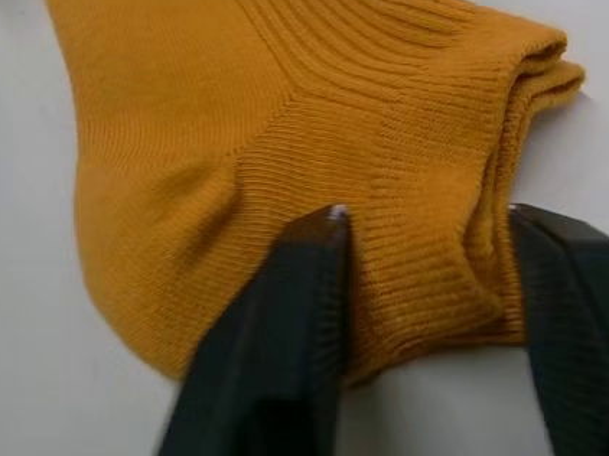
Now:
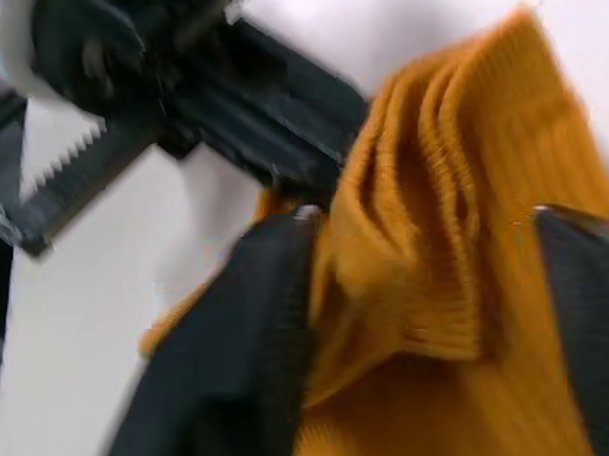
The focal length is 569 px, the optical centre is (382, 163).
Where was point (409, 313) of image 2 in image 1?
moved
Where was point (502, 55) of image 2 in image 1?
moved
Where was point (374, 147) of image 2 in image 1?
moved
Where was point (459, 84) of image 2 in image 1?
moved
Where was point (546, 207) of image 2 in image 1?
on the gripper
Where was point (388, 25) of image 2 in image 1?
out of view
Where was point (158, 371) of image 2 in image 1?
on the gripper
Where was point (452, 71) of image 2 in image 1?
moved
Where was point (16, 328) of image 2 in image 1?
out of view
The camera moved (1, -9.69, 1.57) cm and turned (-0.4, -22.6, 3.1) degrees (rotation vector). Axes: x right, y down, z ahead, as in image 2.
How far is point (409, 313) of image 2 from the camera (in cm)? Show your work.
In image 1: it moved, so can't triangulate
Depth by eye ≈ 10.0 cm
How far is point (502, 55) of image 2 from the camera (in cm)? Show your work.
In image 1: it moved, so can't triangulate
Depth by eye ≈ 11.4 cm
